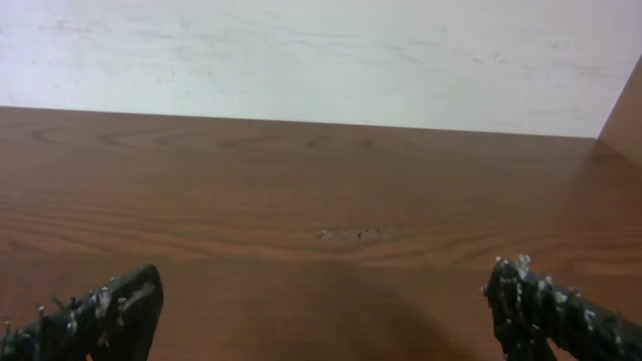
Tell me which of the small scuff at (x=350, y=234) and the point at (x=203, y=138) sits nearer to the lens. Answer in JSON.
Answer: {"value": "small scuff at (x=350, y=234)"}
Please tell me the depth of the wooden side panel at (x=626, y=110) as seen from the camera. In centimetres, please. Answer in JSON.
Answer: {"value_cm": 57.2}
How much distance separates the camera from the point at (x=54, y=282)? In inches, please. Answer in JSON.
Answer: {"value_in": 11.1}
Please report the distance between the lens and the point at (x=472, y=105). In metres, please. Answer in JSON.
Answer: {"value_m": 0.588}
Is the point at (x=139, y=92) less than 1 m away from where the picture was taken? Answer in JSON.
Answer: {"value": true}
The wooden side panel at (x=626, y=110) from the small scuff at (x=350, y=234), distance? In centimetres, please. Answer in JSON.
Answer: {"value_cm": 58.4}
